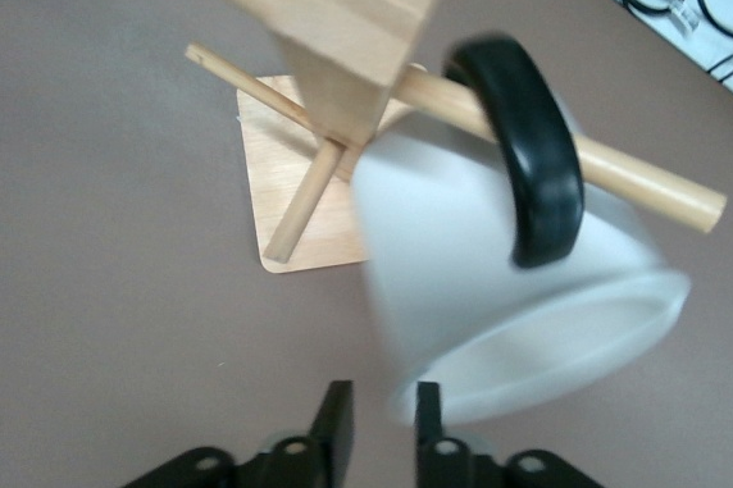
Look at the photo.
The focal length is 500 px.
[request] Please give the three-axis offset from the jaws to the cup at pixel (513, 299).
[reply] right by 39 mm; up by 47 mm; back by 18 mm
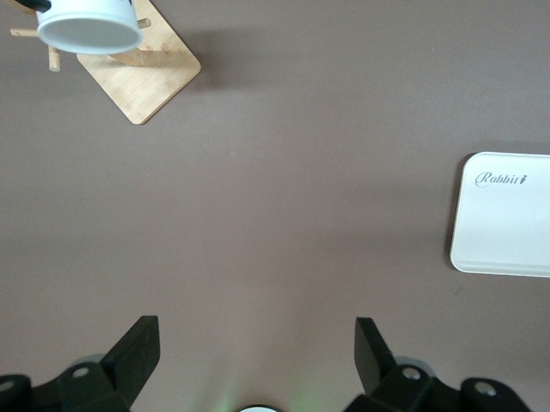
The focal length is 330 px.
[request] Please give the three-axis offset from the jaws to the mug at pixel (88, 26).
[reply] left by 172 mm; up by 225 mm; forward by 175 mm
